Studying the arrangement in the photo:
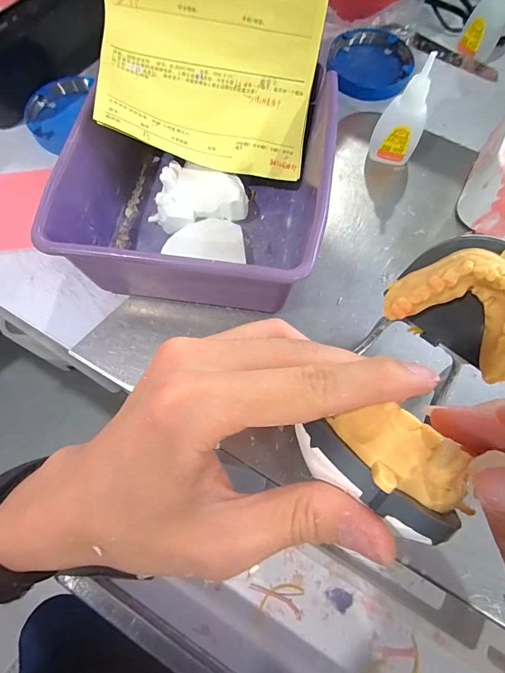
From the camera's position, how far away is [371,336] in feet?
0.743

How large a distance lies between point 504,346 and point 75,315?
0.260m

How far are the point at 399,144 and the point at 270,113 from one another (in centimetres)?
10.7

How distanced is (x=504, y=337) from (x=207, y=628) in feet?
1.062

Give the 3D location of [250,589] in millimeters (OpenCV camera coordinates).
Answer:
(-2, 239, 353)

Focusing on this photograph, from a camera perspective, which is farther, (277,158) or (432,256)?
(277,158)

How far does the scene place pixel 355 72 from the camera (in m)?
0.355

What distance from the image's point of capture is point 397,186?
12.21 inches

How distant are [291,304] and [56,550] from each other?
0.188 meters

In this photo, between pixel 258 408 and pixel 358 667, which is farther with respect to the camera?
pixel 358 667

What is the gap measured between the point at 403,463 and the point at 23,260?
0.289 metres

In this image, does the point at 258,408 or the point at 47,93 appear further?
the point at 47,93

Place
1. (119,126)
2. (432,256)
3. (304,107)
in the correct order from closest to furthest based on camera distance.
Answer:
(432,256), (119,126), (304,107)

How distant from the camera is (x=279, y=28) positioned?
24.6 centimetres

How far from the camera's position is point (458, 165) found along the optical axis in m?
0.321

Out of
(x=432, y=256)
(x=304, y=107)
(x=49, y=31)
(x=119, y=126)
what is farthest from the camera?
(x=49, y=31)

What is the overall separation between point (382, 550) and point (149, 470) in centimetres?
7.3

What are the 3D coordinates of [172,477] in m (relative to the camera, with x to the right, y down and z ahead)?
(-0.025, 0.045, 0.117)

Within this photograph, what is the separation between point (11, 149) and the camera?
31.8 centimetres

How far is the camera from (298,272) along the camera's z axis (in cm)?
20.1

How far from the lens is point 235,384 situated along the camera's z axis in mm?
113

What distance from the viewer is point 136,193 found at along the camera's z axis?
29.6 cm

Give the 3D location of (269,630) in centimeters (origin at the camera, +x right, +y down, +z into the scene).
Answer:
(1.5, 26.8, 34.1)
